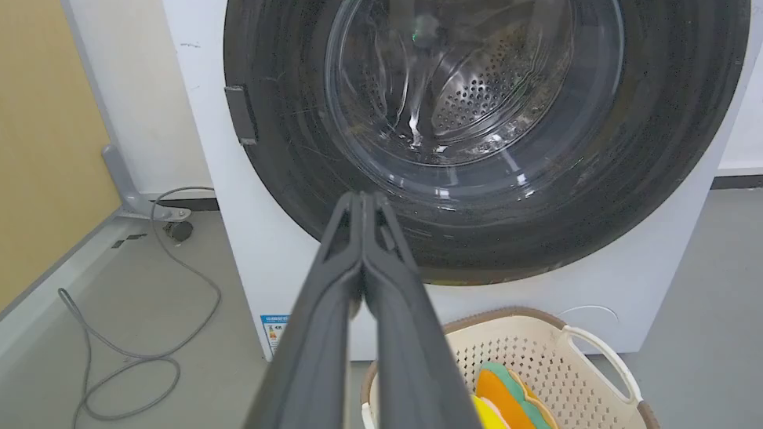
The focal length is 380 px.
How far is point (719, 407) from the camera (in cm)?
53.6
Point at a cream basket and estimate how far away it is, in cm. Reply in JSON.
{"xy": [518, 338], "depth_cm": 54.9}
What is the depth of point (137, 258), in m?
0.989
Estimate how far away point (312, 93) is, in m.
0.416
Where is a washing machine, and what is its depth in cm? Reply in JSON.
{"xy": [477, 62], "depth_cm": 43.8}
